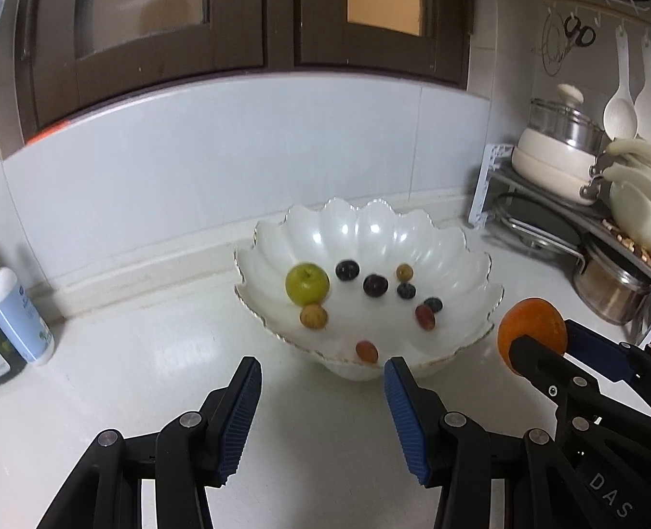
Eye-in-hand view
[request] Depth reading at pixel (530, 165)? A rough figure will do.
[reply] About 373 mm.
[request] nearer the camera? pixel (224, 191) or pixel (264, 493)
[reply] Pixel (264, 493).
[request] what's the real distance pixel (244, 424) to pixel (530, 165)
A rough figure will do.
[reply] About 504 mm.
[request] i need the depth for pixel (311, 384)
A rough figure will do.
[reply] About 260 mm.
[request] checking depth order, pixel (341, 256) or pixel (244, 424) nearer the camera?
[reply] Pixel (244, 424).
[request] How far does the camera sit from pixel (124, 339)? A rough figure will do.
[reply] About 290 mm.
